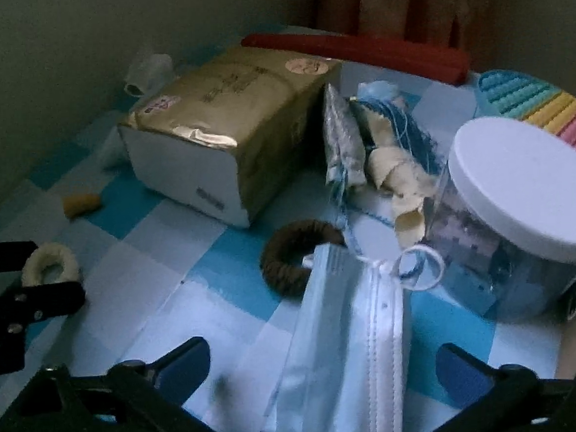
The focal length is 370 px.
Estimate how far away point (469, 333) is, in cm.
17.7
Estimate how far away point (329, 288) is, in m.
0.14
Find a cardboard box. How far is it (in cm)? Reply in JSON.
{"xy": [217, 142], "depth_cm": 16.8}
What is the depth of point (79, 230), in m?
0.20
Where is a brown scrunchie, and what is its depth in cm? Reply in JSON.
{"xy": [296, 239], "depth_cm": 19.4}
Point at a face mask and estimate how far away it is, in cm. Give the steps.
Position in the image: (340, 390)
Edge pixels: (295, 330), (407, 357)
Apparent size = √((407 − 295)² + (357 − 330)²) = 115 px
Real size ≈ 4.4 cm
Distance from the camera = focal length × real size ÷ apparent size = 370 × 4.4 ÷ 115 = 14.2 cm
